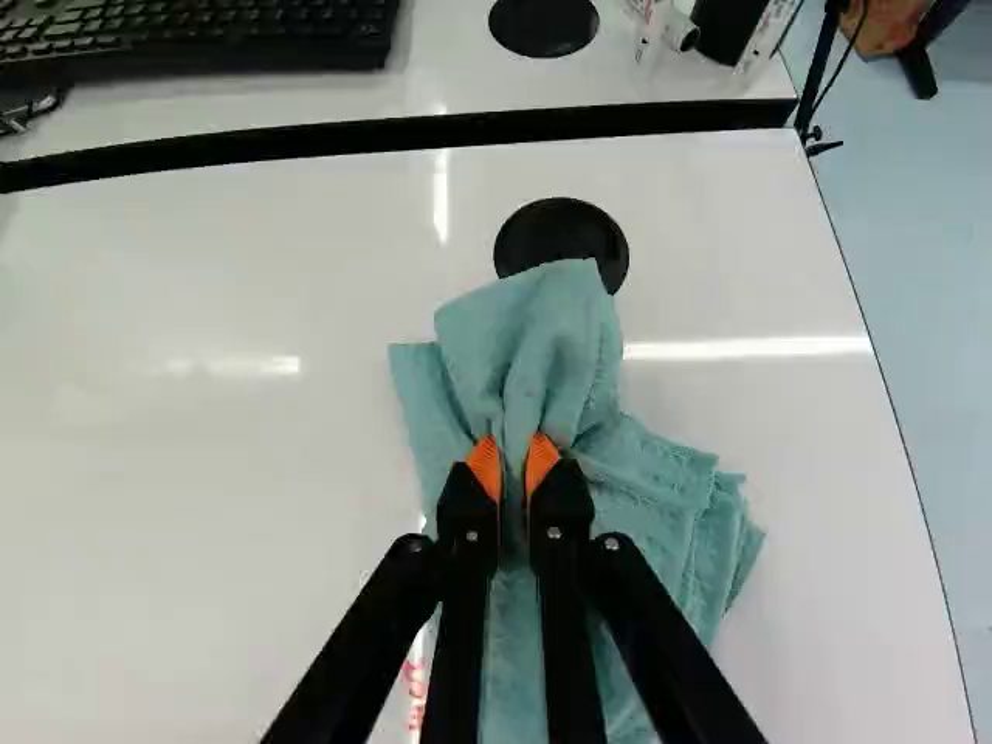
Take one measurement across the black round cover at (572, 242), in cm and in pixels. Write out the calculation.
True span ≈ 8.8 cm
Endpoints: (499, 232), (627, 251)
Span in the image = √((627 - 499)² + (251 - 232)²) = 129 px
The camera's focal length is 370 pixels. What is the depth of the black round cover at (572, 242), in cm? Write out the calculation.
Depth = focal length × true span / span in the image = 370 × 8.8 / 129 = 25.2 cm
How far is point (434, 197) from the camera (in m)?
0.26
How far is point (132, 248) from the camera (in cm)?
25.6
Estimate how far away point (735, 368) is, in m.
0.23
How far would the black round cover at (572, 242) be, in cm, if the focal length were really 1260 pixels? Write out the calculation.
Depth = focal length × true span / span in the image = 1260 × 8.8 / 129 = 86.0 cm
